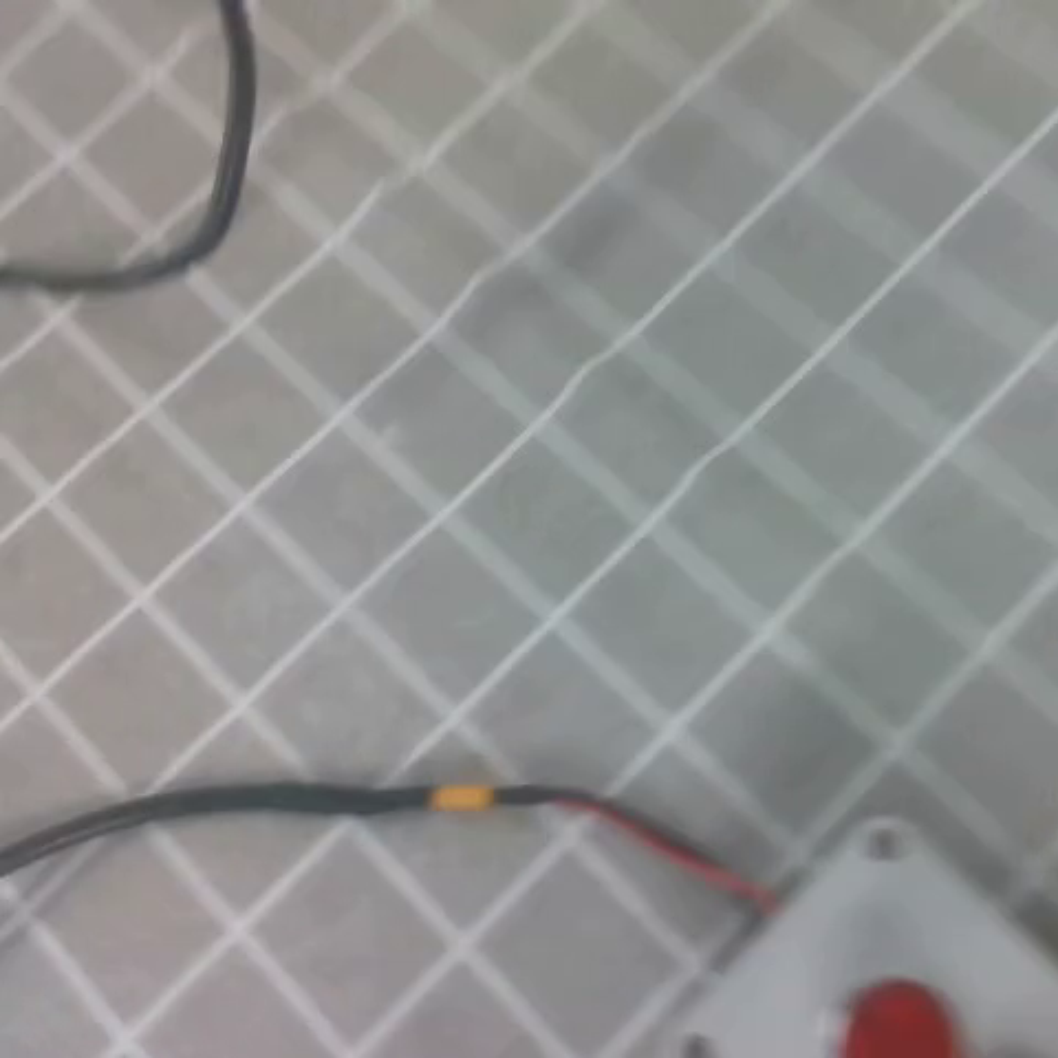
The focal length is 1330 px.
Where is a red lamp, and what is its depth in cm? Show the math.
Location: (898, 1026)
Edges: (847, 1018), (951, 1018)
Span in pixels = 951 - 847 = 104 px
True span ≈ 2.1 cm
Distance from the camera = focal length × true span / span in pixels = 1330 × 2.1 / 104 = 26.9 cm
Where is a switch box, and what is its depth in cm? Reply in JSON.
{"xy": [882, 970], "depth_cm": 28.8}
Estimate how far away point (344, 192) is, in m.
0.449
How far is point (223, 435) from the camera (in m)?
0.421
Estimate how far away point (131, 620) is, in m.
0.401
